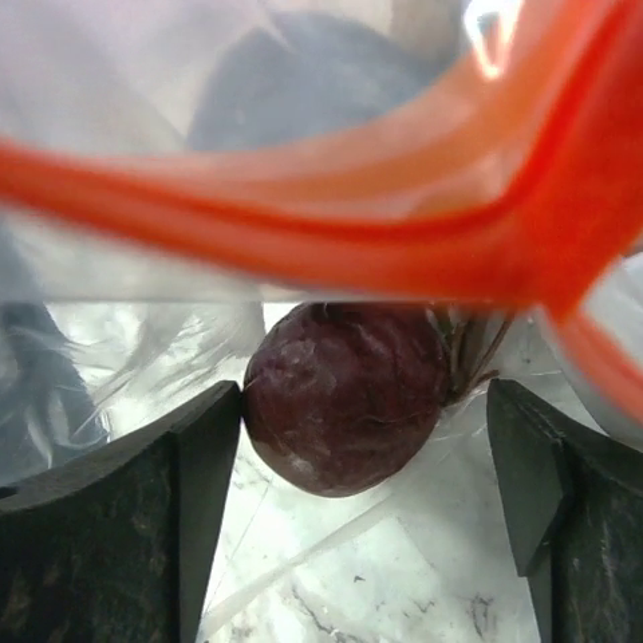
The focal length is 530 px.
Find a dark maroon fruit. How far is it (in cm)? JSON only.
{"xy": [346, 385], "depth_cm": 13.2}
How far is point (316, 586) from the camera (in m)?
0.198
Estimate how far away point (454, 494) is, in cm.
16.8
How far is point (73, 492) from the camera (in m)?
0.071
